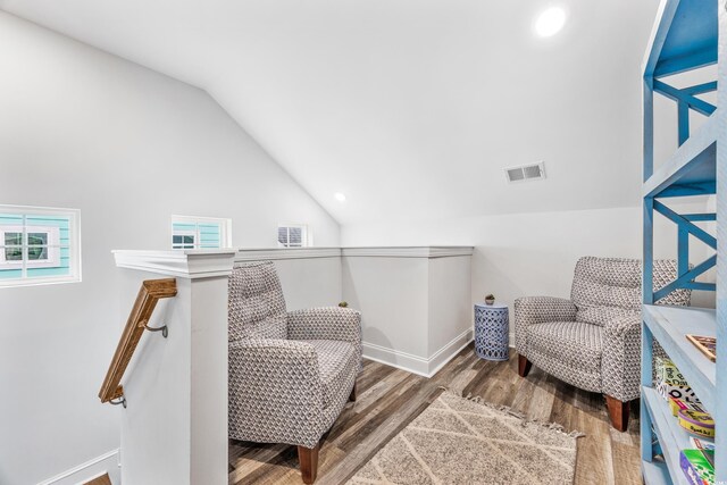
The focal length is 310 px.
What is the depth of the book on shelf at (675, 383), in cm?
123.5
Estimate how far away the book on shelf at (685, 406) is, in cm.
113.2
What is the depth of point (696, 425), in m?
1.010
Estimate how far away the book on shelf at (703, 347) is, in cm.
85.0
